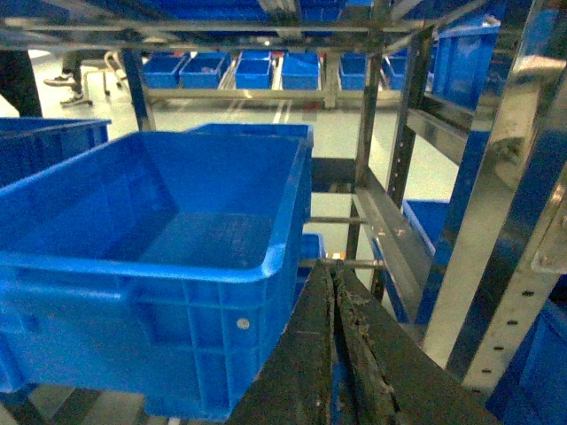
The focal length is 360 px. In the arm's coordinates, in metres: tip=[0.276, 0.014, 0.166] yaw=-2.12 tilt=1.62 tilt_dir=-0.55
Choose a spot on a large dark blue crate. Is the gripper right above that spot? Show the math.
Large dark blue crate: pixel (193, 278)
Going straight down, the gripper lands at: (320, 302)
Error right in the picture: about -0.076 m
Error up in the picture: about 0.120 m
Picture right, in the arm's axes = (cos(yaw), sin(yaw)) = (cos(-2.12), sin(-2.12)) = (-0.522, -0.853)
Picture up, in the arm's axes = (-sin(yaw), cos(yaw)) = (0.853, -0.522)
Move = error right * picture right + error up * picture up = -0.076 * (-0.522, -0.853) + 0.120 * (0.853, -0.522) = (0.142, 0.002) m
New position = tip + move = (0.276, 0.014) + (0.142, 0.002) = (0.418, 0.016) m
Length of the move = sqrt(0.142^2 + 0.002^2) = 0.142 m
Lined up (within 0.02 m)? 0.142 >= 0.02, so no
